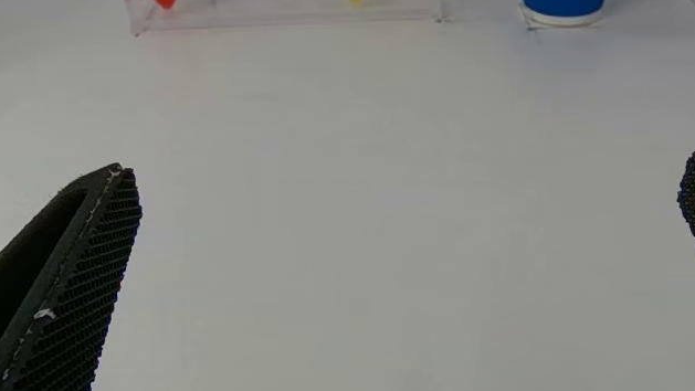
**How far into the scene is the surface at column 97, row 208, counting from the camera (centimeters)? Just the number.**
10.9

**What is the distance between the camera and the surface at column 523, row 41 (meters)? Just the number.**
0.512

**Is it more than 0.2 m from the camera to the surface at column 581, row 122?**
Yes

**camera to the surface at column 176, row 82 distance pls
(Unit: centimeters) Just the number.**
48.6

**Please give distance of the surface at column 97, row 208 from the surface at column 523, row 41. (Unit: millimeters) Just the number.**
448

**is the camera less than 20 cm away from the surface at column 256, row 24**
No

